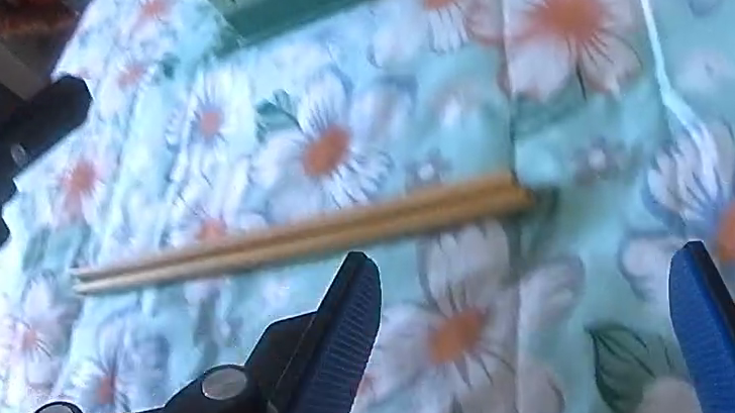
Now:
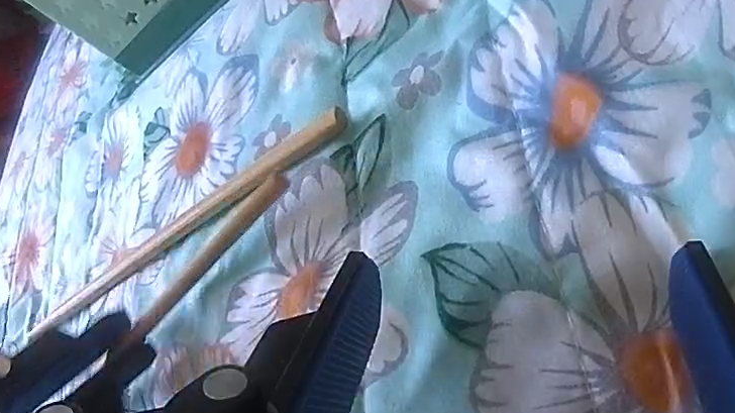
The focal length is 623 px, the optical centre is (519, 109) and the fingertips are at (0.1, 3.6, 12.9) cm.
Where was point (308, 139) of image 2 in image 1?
[478, 189]
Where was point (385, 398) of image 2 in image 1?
out of view
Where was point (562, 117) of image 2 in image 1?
[727, 235]
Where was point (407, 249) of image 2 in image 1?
[571, 320]
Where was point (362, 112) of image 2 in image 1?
[537, 180]
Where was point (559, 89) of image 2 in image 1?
[730, 210]
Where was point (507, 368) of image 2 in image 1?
out of view
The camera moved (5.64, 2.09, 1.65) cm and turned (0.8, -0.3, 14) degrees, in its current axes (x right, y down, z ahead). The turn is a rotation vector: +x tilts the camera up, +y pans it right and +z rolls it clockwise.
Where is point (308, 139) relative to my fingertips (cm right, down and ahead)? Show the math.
Match in image 1: (478, 189)
Lens distortion: small
Without the rotation = (478, 189) rotated by (-0.8, 0.3, -14) degrees = (503, 205)
Shift in x = 503 − 308 = 195 px
Pixels from centre = 503 − 519 = -16 px
Depth = (focal length × move right − pixels from centre × move ahead) / shift = (623 × 5.64 − (-16) × 1.65) / 195 = (3513.72 − (-26.4)) / 195 = 3540.12 / 195 = 18.2 cm
Right of the camera ≈ -6.4 cm
Down from the camera ≈ 0.9 cm
From the fingertips = (right, down, depth) − fingertips = (-6.4, 0.9, 18.2) − (0.1, 3.6, 12.9) = (-6.5, -2.7, 5.3) cm
Between the fingers? no
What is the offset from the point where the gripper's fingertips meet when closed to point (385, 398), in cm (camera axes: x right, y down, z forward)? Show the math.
Match in image 1: out of view, so can't triangulate
Depth ≈ 12.7 cm
Right of the camera ≈ -3.0 cm
Down from the camera ≈ 6.5 cm
From the fingertips = (right, down, depth) − fingertips = (-3.0, 6.5, 12.7) − (0.1, 3.6, 12.9) = (-3.1, 2.9, -0.2) cm
Between the fingers? no
